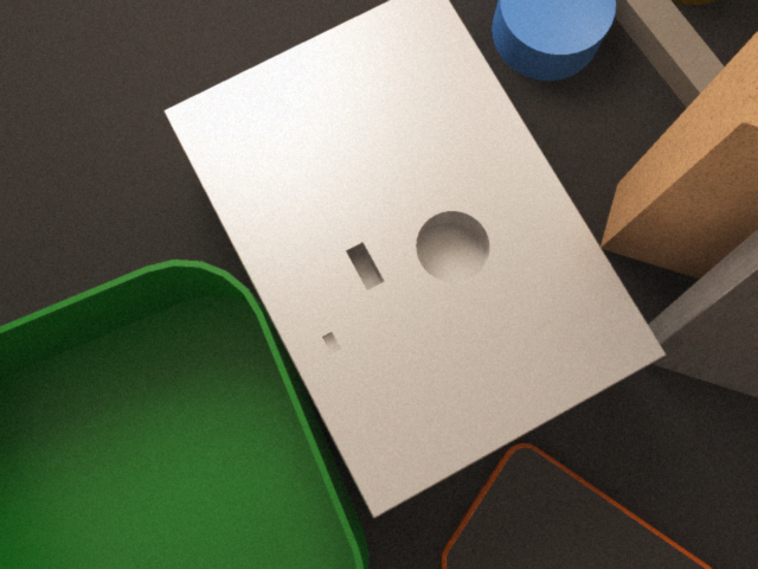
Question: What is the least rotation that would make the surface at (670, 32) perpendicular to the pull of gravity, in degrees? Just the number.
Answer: 0

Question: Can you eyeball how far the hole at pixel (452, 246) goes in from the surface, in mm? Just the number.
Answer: 19

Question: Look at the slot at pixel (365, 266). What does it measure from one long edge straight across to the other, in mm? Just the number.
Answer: 9

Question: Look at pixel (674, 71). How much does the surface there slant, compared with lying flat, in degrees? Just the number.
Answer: 89

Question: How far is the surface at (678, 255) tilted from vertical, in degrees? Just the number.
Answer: 0

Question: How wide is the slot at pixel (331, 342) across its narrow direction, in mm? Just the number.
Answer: 5

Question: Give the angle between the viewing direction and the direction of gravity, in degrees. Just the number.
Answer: 12

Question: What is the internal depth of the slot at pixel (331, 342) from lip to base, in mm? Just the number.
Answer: 4

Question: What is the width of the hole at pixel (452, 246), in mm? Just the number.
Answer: 32

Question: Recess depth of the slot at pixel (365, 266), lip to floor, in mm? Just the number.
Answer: 17

